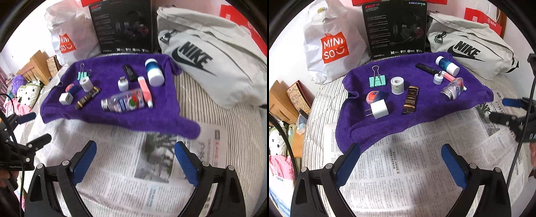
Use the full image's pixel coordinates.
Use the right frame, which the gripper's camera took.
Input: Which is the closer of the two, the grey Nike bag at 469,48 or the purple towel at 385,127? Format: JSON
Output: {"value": "purple towel"}
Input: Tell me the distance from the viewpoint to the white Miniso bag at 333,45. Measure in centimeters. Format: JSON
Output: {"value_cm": 18}
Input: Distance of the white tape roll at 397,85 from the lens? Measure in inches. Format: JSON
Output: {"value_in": 8}
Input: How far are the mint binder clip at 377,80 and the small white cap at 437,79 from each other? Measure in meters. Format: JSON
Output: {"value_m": 0.15}
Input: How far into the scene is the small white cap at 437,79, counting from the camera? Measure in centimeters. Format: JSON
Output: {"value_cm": 23}
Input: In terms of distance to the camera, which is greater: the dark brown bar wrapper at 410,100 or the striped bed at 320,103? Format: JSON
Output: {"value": "striped bed"}
